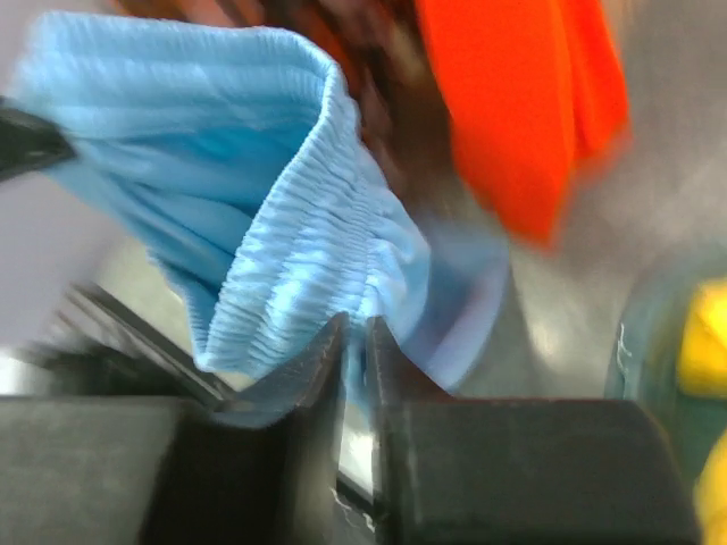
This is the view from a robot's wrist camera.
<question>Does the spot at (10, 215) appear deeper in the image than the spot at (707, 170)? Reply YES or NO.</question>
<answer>YES.</answer>
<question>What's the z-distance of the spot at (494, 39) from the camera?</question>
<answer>22.5 cm.</answer>
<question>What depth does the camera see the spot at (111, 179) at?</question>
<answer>20.1 cm.</answer>
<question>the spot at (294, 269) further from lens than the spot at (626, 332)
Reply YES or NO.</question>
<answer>NO.</answer>
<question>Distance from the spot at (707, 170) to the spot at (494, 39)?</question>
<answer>23.5 cm.</answer>
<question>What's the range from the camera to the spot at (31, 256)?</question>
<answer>64.1 cm.</answer>
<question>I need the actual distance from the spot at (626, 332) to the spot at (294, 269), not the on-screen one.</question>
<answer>20.8 cm.</answer>
